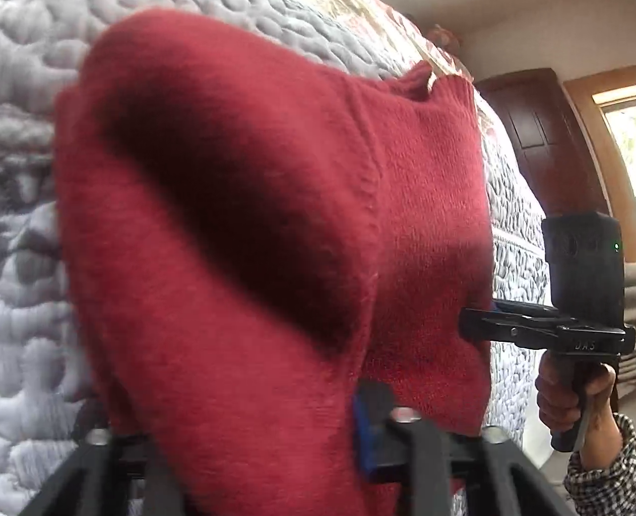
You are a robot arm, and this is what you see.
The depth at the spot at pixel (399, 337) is 14.5 cm.
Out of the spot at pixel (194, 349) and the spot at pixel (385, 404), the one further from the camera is the spot at pixel (385, 404).
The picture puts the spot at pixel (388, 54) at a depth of 22.5 cm.
